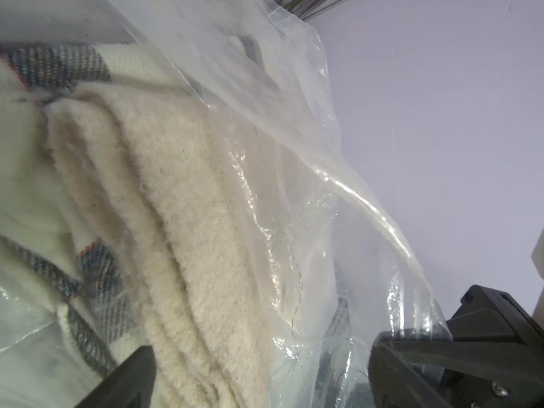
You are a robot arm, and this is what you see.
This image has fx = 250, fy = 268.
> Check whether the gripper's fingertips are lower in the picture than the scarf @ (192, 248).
Yes.
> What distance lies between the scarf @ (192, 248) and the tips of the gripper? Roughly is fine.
8 centimeters away.
